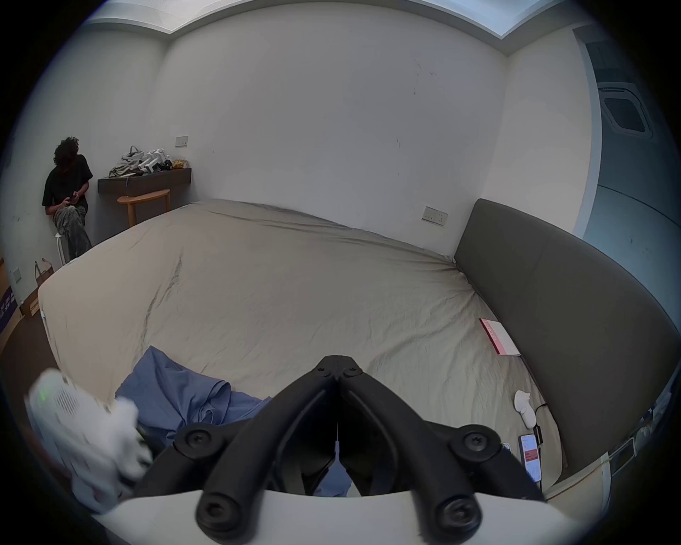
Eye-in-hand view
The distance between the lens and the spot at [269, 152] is 120.5 cm.
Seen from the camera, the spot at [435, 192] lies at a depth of 120.4 cm.
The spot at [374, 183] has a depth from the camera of 124.4 cm.
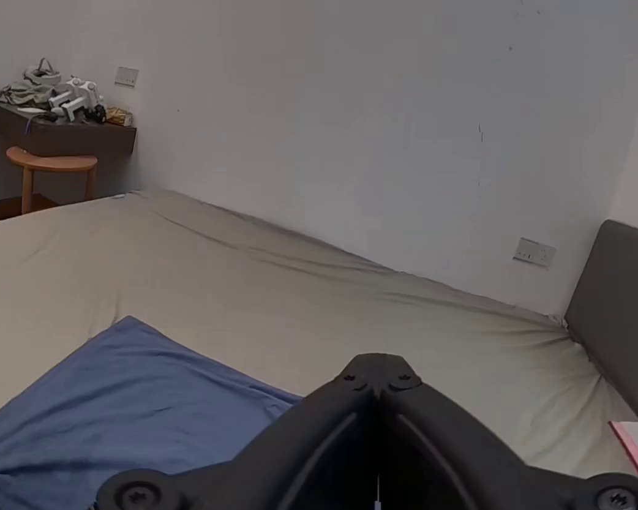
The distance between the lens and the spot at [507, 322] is 118.1 cm.
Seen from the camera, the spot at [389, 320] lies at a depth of 101.9 cm.
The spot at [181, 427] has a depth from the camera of 50.1 cm.
